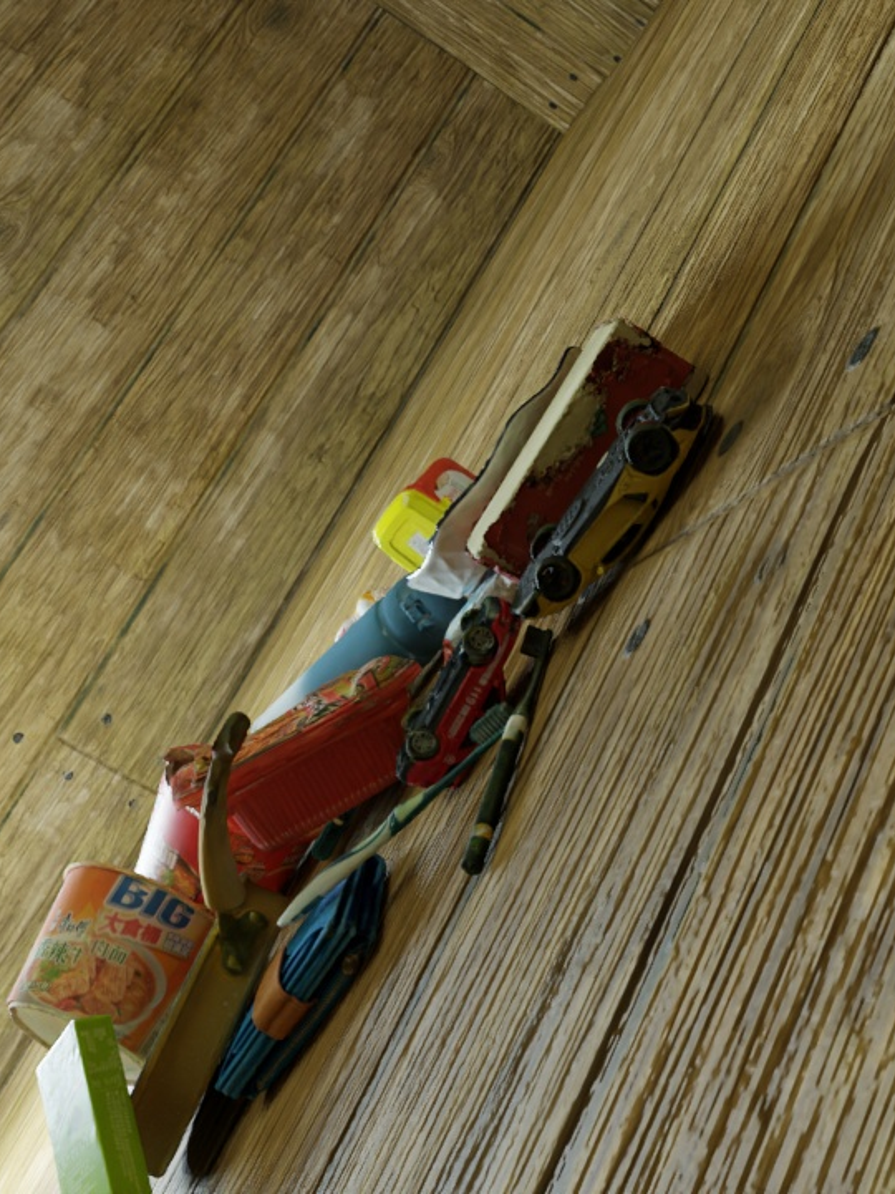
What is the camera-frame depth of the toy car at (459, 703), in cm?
87.5
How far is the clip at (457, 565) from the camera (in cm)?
115.5
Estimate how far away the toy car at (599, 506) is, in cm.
82.7
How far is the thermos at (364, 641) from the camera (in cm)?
119.0
